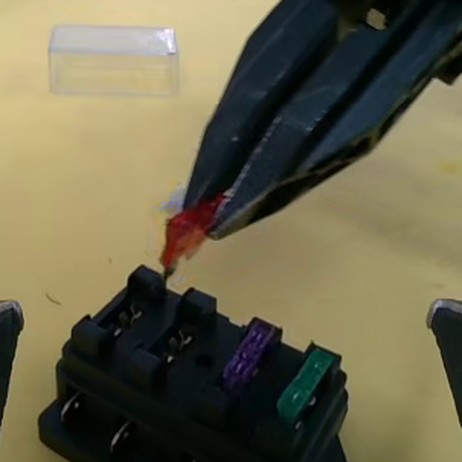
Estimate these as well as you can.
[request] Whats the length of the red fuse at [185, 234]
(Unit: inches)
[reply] 0.8 in
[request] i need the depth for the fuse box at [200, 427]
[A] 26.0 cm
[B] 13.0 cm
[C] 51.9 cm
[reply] B
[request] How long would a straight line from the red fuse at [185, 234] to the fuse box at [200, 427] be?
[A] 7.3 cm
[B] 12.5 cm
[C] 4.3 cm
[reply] C
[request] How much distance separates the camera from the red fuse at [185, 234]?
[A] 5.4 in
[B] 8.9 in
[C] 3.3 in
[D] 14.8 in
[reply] A
